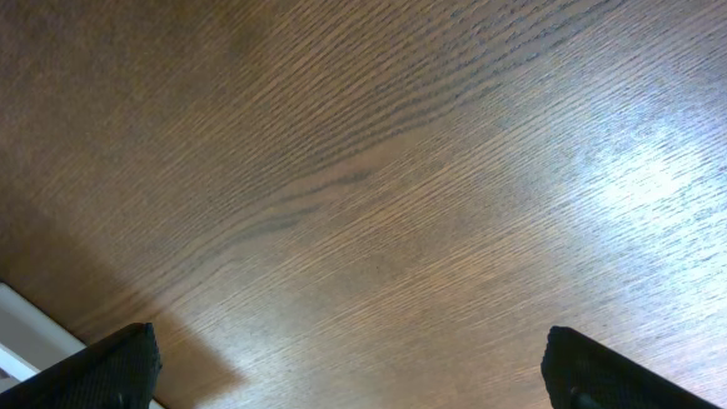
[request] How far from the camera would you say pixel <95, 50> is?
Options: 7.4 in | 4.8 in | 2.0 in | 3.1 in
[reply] 7.4 in
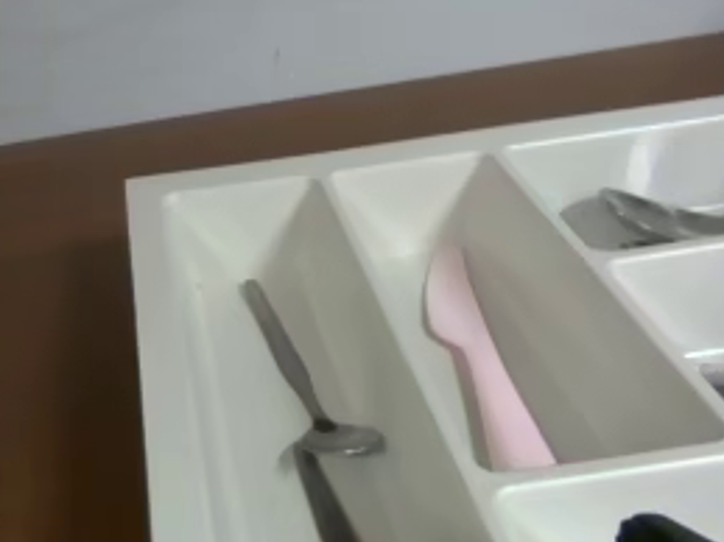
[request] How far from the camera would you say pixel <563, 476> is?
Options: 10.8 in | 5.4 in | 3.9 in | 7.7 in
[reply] 10.8 in
